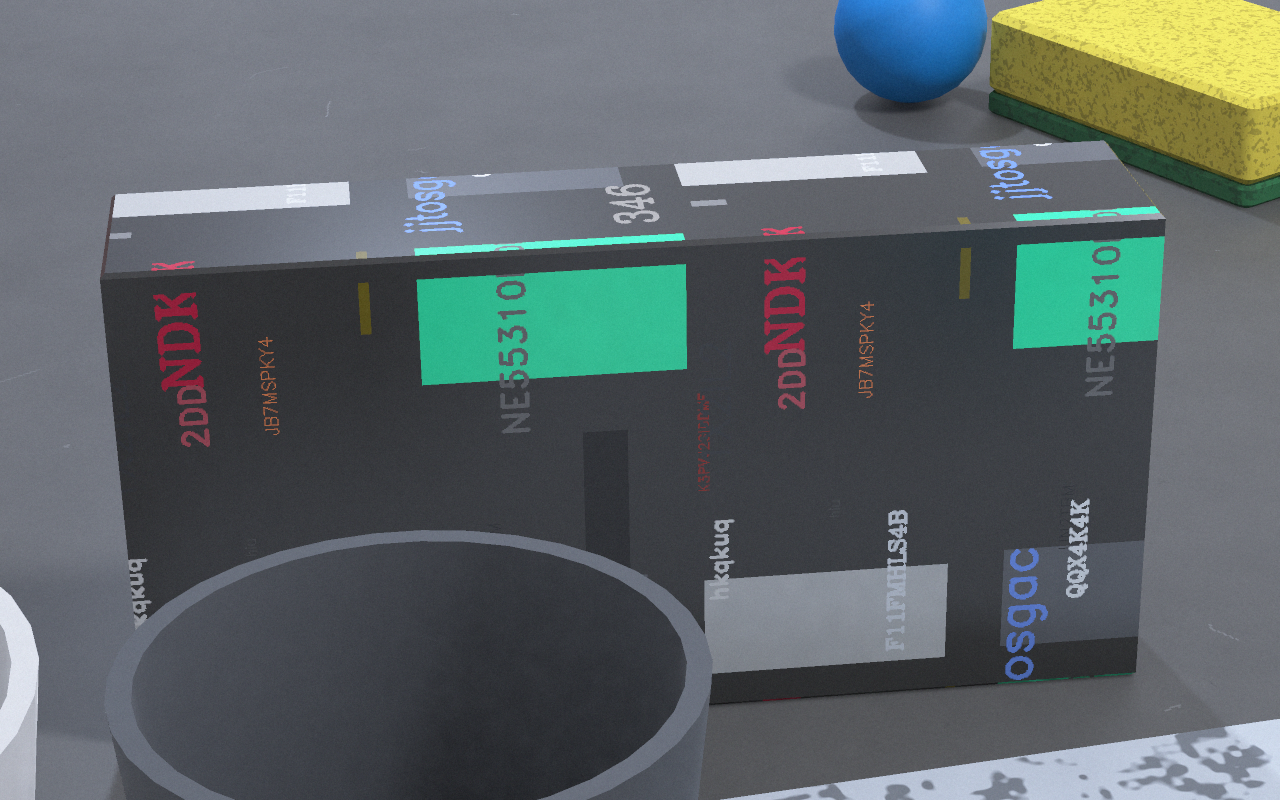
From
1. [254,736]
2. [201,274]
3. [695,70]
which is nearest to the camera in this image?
[254,736]

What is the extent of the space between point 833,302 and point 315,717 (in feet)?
0.50

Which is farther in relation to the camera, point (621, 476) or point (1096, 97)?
point (1096, 97)

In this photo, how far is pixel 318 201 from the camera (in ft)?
1.63

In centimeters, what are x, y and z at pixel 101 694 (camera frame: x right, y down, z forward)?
(-9.8, 5.4, 52.4)

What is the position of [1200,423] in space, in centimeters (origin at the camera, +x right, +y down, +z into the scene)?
(12.1, 0.5, 62.0)

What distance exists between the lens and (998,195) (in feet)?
1.62

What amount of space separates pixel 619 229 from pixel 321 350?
0.176 ft

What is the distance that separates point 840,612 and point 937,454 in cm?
3.4

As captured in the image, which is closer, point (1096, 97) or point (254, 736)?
point (254, 736)

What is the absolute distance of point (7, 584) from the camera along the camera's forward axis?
562 mm

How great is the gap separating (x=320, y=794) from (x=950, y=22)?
1.524 ft

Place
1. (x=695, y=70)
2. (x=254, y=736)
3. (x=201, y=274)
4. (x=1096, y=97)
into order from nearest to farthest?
1. (x=254, y=736)
2. (x=201, y=274)
3. (x=1096, y=97)
4. (x=695, y=70)

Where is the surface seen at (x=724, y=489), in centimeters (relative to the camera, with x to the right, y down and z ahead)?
(1.5, 1.5, 49.8)

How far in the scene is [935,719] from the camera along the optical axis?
0.51 metres

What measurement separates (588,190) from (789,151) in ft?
0.93

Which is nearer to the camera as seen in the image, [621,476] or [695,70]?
[621,476]

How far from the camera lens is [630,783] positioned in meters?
0.31

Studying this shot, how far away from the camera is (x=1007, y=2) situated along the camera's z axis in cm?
89.9

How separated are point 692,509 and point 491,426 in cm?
3.9

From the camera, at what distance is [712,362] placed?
0.49m

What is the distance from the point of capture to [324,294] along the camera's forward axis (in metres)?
0.47

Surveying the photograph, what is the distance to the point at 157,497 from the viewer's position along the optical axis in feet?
1.60
